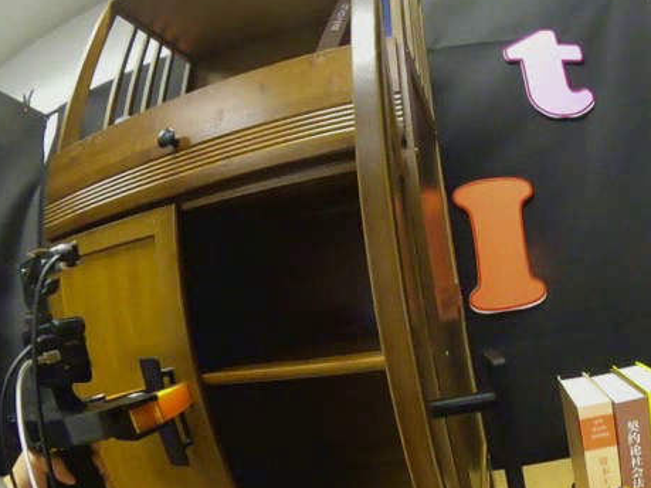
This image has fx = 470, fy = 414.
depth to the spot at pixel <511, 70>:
101.2 cm.
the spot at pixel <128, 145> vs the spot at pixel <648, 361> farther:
The spot at pixel <648, 361>.
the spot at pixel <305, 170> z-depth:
51.6 cm.
